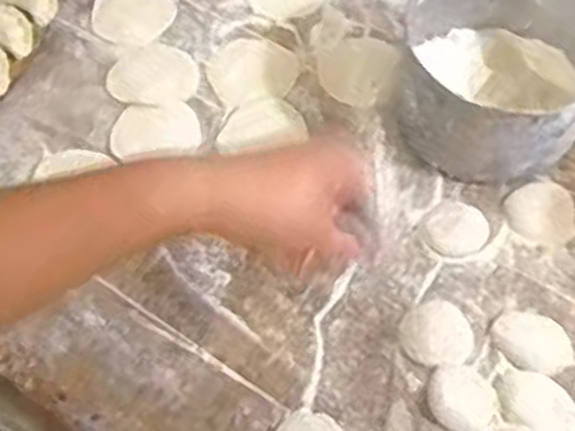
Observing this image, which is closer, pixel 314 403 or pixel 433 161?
pixel 314 403

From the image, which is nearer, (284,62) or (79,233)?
(79,233)

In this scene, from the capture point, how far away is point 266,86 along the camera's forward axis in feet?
2.244

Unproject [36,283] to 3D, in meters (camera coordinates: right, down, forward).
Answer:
(-0.114, 0.031, 0.387)

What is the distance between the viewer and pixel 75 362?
559 mm

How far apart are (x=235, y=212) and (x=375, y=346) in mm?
201

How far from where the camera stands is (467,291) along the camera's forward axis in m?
0.603

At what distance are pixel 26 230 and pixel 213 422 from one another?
0.721 feet

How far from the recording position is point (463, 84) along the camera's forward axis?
2.250ft

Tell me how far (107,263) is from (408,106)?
292 mm

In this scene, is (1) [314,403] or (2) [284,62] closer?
(1) [314,403]

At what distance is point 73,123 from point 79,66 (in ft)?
0.180

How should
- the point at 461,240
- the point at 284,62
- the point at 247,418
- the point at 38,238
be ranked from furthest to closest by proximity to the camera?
the point at 284,62 → the point at 461,240 → the point at 247,418 → the point at 38,238

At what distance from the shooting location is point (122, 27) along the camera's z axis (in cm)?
71.6

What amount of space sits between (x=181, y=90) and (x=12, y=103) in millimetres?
133

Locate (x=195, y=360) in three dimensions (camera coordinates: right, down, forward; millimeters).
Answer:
(-61, 95, 565)

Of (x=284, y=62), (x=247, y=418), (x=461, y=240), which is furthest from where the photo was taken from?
(x=284, y=62)

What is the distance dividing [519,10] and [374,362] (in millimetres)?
297

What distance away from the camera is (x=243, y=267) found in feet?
1.983

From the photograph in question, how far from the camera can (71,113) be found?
0.669 m

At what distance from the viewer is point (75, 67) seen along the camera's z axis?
2.260ft

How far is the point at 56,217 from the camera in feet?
1.251

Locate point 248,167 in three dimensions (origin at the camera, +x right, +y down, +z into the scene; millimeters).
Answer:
(-19, -24, 432)
